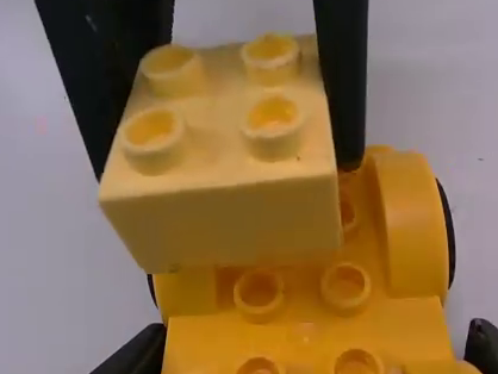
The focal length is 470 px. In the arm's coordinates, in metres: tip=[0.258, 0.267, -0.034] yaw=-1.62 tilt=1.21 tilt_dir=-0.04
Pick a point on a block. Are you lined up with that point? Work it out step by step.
Block: at (219, 178)
Going straight down, the gripper lands at: (318, 349)
Offset right in the image ≈ -0.012 m
Offset up in the image ≈ 0.005 m
Image right, in the arm's axes = (cos(yaw), sin(yaw)) = (cos(-1.62), sin(-1.62)) = (-0.049, -0.999)
Image up, in the arm's axes = (-sin(yaw), cos(yaw)) = (0.999, -0.049)
Move = offset right × image right + offset up × image up = -0.012 × (-0.049, -0.999) + 0.005 × (0.999, -0.049) = (0.006, 0.012) m
Target = tip + move = (0.258, 0.267) + (0.006, 0.012) = (0.264, 0.279) m
Length of the move = √(0.006² + 0.012²) = 0.013 m
Lined up (within 0.02 m)? 0.013 < 0.02, so yes
